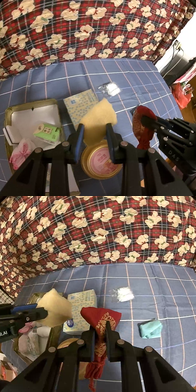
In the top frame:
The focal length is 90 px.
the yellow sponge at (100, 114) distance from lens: 12.2 cm.
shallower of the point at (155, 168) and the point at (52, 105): The point at (155, 168).
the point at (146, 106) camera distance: 37.0 cm.
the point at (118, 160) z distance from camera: 6.1 cm.
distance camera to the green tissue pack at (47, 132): 19.7 cm.
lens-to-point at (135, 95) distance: 38.6 cm.
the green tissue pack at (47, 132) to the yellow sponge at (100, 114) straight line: 16.6 cm.
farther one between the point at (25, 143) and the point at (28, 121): The point at (28, 121).
